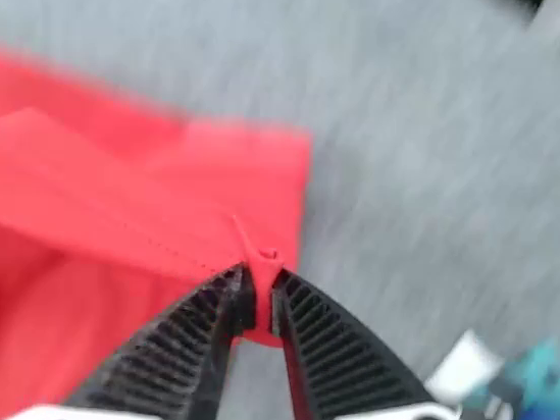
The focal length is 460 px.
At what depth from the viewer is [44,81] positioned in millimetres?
229

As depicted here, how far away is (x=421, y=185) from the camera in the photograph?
27.8 cm

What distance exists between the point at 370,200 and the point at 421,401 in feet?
0.643

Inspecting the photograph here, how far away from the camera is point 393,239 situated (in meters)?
0.271

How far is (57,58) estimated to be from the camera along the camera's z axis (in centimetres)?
25.4

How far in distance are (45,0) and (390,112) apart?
203mm

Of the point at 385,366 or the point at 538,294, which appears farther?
the point at 538,294

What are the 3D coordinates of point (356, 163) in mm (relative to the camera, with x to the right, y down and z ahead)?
(46, -28, 273)

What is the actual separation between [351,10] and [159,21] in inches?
4.53

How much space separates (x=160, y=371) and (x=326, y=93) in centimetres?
21.8

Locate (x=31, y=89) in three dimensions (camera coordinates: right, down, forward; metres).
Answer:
(-0.118, -0.057, 0.226)

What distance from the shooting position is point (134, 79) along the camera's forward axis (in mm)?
259

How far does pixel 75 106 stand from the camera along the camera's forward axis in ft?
0.762

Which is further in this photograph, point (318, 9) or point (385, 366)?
point (318, 9)

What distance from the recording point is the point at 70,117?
0.757ft

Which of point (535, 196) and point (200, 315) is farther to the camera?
point (535, 196)

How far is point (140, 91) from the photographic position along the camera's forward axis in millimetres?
258

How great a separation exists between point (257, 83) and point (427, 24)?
0.118m

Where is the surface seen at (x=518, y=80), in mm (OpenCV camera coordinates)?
(157, -86, 298)

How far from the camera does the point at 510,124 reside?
0.292 metres

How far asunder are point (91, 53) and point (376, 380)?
0.786 ft
